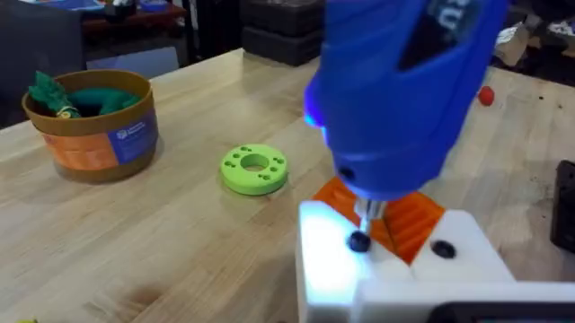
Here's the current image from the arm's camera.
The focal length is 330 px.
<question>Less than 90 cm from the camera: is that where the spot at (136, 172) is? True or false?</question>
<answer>true</answer>
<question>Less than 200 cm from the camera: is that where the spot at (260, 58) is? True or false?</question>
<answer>true</answer>
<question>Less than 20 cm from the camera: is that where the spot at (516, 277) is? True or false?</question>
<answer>false</answer>
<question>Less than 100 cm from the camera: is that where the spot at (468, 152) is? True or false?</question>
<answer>true</answer>
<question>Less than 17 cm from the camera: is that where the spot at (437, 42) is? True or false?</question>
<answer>true</answer>
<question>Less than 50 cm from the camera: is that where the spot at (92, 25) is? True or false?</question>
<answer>false</answer>
